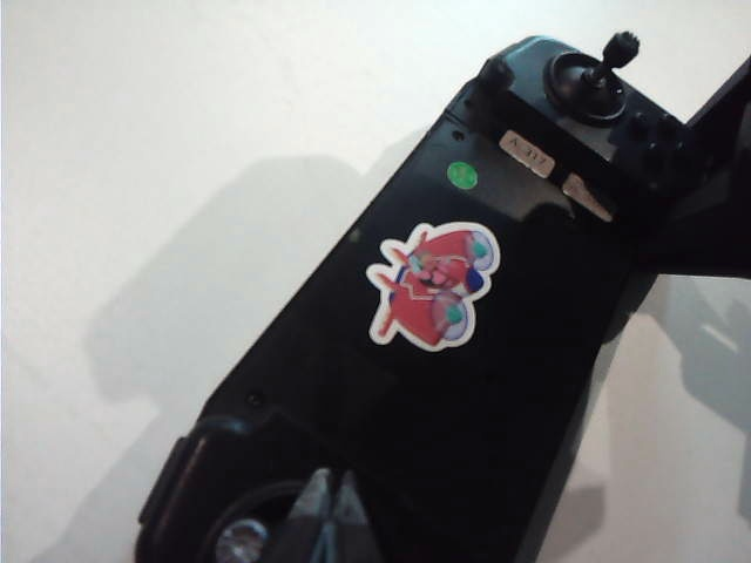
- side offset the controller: 2 cm to the right
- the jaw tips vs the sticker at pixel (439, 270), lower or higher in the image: lower
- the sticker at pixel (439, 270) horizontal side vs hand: right
